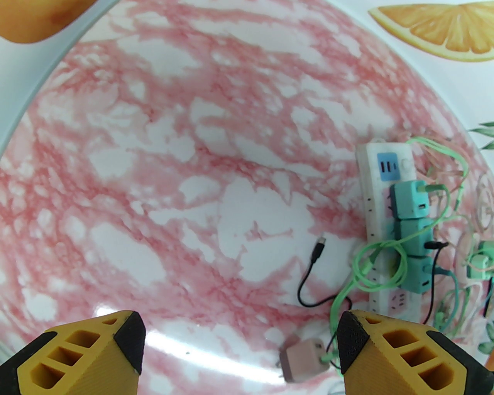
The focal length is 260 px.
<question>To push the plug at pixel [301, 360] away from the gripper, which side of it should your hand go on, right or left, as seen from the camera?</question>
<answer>left</answer>
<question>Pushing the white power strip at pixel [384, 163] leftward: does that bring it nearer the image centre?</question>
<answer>yes</answer>
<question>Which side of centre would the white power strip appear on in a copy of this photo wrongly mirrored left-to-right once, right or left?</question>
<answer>left</answer>
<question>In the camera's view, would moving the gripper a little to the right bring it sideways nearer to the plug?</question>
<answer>yes</answer>
